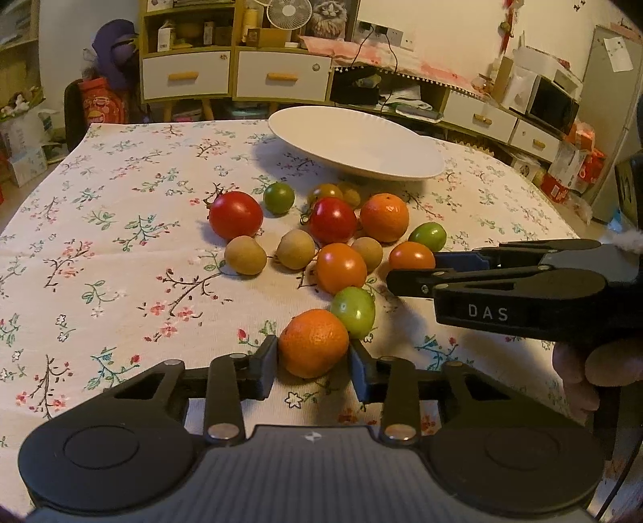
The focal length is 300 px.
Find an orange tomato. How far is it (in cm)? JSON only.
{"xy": [340, 267], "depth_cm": 18.8}
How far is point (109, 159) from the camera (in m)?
0.296
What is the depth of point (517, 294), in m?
0.099
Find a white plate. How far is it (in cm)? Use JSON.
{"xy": [362, 144], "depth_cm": 36.7}
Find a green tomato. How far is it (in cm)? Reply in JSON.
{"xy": [353, 305], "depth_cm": 16.6}
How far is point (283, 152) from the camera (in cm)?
33.6
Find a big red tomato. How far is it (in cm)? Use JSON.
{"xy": [235, 213], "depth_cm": 20.6}
